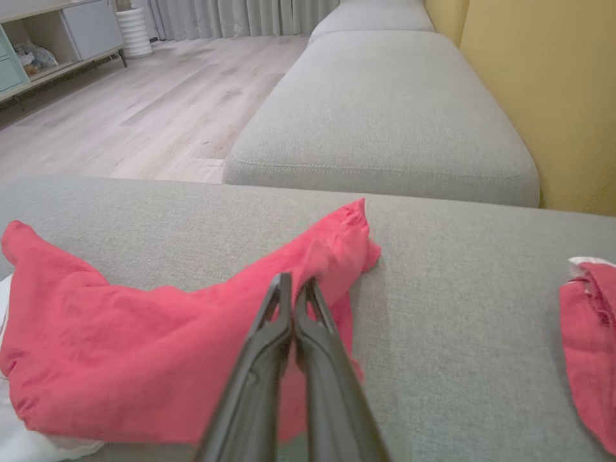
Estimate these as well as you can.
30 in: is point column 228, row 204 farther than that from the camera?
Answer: Nope.
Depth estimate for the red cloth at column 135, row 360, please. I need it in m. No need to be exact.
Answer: 0.17 m.
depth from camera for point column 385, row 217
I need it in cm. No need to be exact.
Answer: I'd say 37 cm.
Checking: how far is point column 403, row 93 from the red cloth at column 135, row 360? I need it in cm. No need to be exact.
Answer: Around 72 cm, point to point.
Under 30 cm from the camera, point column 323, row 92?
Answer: Nope.
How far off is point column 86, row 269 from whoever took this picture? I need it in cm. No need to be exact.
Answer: I'd estimate 28 cm.
